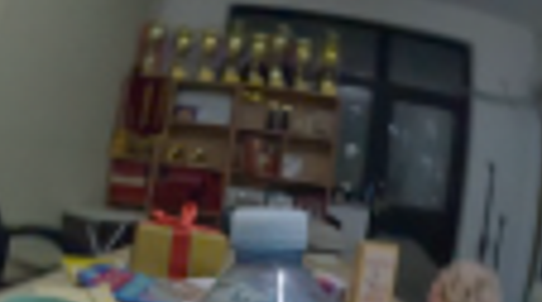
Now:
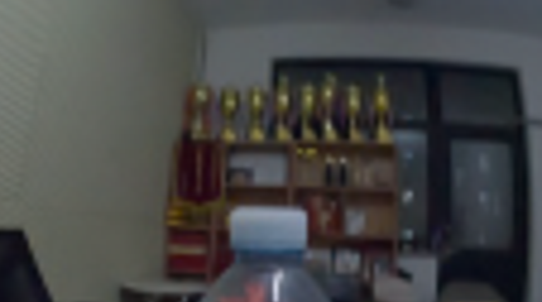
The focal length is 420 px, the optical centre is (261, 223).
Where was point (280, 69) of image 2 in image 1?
[236, 14]
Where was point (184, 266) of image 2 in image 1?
[125, 195]
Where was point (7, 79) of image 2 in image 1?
out of view
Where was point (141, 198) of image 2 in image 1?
[89, 129]
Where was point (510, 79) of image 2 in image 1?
[462, 51]
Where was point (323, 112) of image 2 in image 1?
[273, 60]
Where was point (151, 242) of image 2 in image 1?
[94, 170]
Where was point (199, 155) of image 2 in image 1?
[148, 90]
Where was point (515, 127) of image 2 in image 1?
[461, 97]
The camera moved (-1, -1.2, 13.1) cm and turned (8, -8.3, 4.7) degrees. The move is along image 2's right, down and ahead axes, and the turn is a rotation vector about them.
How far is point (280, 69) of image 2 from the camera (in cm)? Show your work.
Match in image 1: (236, 14)
Lens distortion: too large to triangulate
Depth by eye ≈ 343.9 cm
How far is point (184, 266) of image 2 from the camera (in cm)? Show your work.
Match in image 1: (125, 195)
Lens distortion: too large to triangulate
Depth by eye ≈ 326.8 cm
